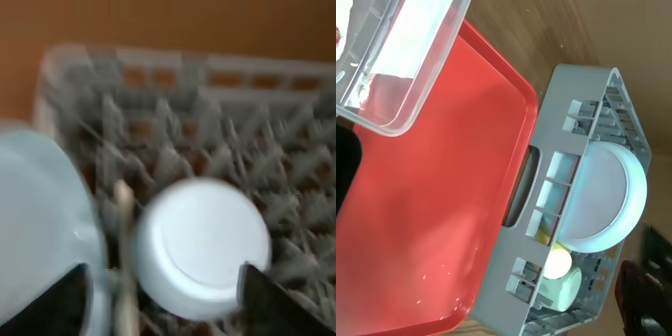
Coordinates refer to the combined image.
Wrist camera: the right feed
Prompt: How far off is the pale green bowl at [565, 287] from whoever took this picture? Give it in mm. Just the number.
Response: 571

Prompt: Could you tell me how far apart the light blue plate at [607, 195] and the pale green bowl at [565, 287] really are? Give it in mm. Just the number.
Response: 234

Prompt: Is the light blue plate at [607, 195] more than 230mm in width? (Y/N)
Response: N

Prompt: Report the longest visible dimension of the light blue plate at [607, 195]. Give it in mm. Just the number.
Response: 162

